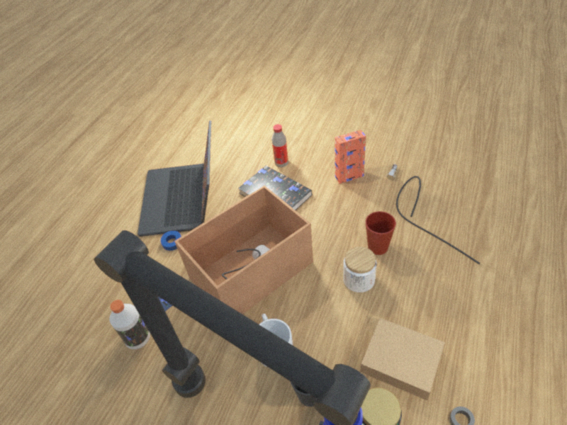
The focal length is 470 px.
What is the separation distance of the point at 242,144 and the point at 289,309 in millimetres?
729

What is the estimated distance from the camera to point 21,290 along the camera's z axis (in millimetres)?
1387

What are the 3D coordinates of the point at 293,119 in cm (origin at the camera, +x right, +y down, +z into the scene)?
(4.0, -36.1, 183.4)

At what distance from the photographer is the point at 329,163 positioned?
1647mm

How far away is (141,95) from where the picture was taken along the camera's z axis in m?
2.034

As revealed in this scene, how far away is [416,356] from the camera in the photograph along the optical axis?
3.622 feet

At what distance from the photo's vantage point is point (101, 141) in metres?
1.840

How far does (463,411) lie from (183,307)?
2.296 feet

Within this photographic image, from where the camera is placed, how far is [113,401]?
1139 mm

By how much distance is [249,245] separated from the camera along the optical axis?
4.676 feet

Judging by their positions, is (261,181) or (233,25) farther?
(233,25)

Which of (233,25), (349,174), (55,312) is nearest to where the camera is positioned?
(55,312)

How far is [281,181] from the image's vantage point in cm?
157.1

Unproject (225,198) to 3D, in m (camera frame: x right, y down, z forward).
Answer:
(-0.192, -0.046, 1.572)

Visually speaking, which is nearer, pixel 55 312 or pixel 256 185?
pixel 55 312

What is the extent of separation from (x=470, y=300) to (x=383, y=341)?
281mm

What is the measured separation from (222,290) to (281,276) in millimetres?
205

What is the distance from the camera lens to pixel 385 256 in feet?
4.466

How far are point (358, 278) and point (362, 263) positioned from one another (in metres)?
0.041

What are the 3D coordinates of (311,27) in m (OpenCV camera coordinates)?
(0.137, -0.909, 2.324)

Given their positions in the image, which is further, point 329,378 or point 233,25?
point 233,25

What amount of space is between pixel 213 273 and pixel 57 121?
3.576 feet

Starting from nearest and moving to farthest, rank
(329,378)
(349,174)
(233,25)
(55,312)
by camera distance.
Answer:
(329,378), (55,312), (349,174), (233,25)
